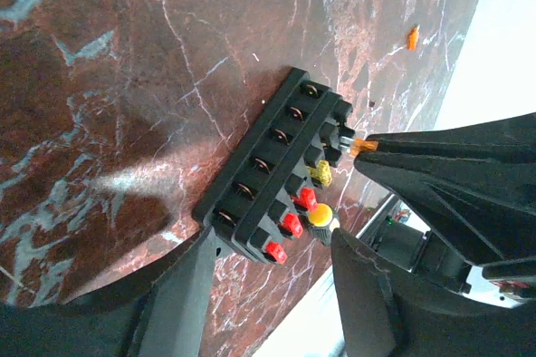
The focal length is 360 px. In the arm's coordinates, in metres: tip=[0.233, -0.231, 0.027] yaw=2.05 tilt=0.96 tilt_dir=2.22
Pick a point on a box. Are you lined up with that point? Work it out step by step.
Box: at (273, 163)
Where the gripper would land, going straight down: (247, 223)
Gap right in the picture ≈ 0.026 m
Gap up in the picture ≈ 0.013 m
Picture right, in the arm's axes = (cos(yaw), sin(yaw)) = (cos(2.05), sin(2.05)) = (-0.461, 0.887)
Picture up, in the arm's axes = (-sin(yaw), cos(yaw)) = (-0.887, -0.461)
Move = gap right × picture right + gap up × picture up = 0.026 × (-0.461, 0.887) + 0.013 × (-0.887, -0.461) = (-0.024, 0.017) m
New position = tip + move = (0.233, -0.231) + (-0.024, 0.017) = (0.209, -0.214) m
Length of the move = √((-0.024)² + 0.017²) = 0.029 m
Lined up (within 0.02 m)? 0.029 ≥ 0.02, so no
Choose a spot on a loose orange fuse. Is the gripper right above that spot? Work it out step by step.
Loose orange fuse: at (414, 37)
Where the gripper would land, going straight down: (247, 223)
Gap right in the picture ≈ 0.275 m
Gap up in the picture ≈ -0.005 m (measured in the arm's xy plane; from this camera angle, the point appears above the landing spot)
Picture right, in the arm's axes = (cos(yaw), sin(yaw)) = (cos(2.05), sin(2.05)) = (-0.461, 0.887)
Picture up, in the arm's axes = (-sin(yaw), cos(yaw)) = (-0.887, -0.461)
Move = gap right × picture right + gap up × picture up = 0.275 × (-0.461, 0.887) + (-0.005) × (-0.887, -0.461) = (-0.122, 0.246) m
New position = tip + move = (0.233, -0.231) + (-0.122, 0.246) = (0.111, 0.015) m
Length of the move = √((-0.122)² + 0.246²) = 0.275 m
Lined up (within 0.02 m)? 0.275 ≥ 0.02, so no
